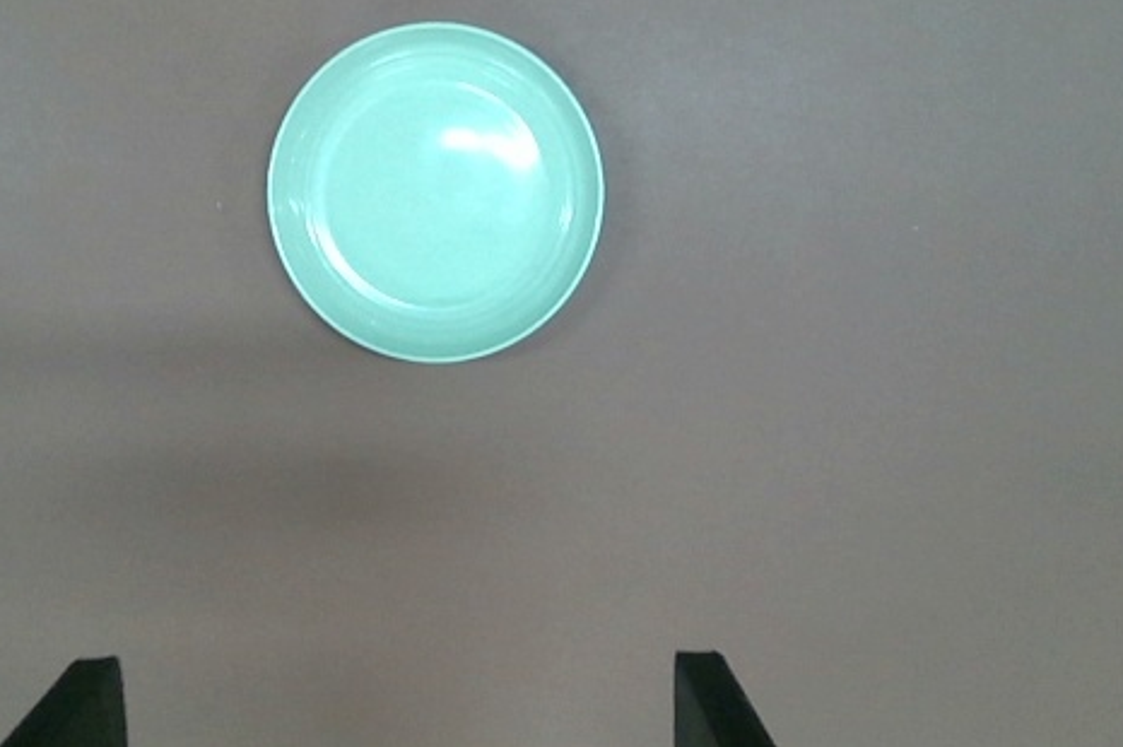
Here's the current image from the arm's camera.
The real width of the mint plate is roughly 7.9 in.
